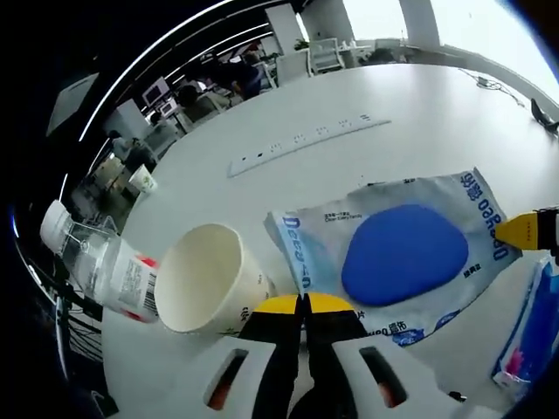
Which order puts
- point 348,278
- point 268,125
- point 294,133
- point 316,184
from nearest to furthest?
point 348,278, point 316,184, point 294,133, point 268,125

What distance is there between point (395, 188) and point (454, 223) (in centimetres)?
6.7

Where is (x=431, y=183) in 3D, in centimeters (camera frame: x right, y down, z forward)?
(12.5, -2.9, 13.7)

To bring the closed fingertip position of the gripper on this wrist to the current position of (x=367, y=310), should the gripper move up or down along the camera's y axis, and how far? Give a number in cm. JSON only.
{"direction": "down", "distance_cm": 1.8}

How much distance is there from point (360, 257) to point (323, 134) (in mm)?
225

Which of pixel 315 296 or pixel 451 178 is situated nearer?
pixel 315 296

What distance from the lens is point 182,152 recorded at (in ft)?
1.778

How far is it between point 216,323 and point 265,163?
24.7 centimetres

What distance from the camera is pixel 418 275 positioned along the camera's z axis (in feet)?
0.361

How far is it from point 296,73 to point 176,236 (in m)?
1.938

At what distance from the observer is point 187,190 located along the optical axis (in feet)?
1.077

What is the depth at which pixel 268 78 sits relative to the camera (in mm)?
2174

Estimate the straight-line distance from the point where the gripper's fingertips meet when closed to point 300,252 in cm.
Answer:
2.6

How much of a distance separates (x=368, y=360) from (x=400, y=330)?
0.072m

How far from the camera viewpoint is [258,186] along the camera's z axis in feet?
0.826

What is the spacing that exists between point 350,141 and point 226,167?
0.224m

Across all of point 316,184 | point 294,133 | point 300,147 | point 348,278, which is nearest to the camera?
point 348,278

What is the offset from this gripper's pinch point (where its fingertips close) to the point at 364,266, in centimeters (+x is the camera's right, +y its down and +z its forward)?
(5.3, -1.2, 0.2)

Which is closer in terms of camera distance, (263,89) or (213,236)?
(213,236)

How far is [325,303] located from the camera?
0.090m

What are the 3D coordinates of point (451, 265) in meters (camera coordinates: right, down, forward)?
(0.121, 0.040, 0.103)

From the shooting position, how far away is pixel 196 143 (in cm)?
52.7

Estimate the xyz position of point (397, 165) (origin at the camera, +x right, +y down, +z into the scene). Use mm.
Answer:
(123, -61, 196)

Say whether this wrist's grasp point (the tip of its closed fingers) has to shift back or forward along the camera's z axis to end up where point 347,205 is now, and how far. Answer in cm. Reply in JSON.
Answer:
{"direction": "forward", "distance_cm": 2.5}

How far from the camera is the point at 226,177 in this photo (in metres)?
0.299

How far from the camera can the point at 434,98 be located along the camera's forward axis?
0.933 feet

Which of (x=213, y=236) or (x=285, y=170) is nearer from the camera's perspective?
(x=213, y=236)
